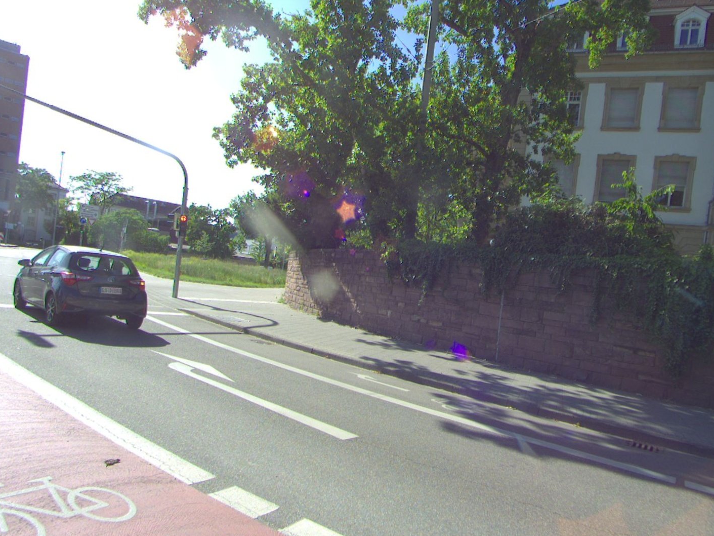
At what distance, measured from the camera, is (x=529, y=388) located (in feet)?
29.0

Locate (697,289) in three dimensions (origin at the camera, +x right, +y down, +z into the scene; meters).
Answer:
(6.06, 0.36, 8.60)

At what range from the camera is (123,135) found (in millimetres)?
17774

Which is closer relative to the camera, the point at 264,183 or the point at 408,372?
the point at 408,372

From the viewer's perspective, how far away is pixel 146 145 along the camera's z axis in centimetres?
1843

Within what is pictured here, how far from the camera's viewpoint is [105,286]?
9.87 m

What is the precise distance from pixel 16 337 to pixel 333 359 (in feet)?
17.8

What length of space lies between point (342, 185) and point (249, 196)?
45.4 metres

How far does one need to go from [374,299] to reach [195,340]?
5.86 metres

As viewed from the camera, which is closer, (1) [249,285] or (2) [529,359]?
(2) [529,359]

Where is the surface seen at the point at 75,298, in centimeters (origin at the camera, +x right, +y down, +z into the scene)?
(-517, 54, 945)

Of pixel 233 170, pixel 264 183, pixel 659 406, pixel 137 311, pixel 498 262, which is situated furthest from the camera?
pixel 264 183

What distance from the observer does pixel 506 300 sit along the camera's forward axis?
36.7ft

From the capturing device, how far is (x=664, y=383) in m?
8.92

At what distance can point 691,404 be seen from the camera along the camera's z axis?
862 centimetres

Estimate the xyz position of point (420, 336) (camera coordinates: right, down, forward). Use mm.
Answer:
(1702, 1744, 13111)

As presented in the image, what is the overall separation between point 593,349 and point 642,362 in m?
0.91

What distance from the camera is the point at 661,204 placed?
11902 mm

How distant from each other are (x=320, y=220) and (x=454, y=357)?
8.65 meters

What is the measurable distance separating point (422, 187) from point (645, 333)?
8416 millimetres

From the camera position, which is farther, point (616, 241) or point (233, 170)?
point (233, 170)

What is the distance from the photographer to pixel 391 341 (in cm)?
1306

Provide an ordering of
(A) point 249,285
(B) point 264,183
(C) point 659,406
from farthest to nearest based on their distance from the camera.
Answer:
(A) point 249,285, (B) point 264,183, (C) point 659,406
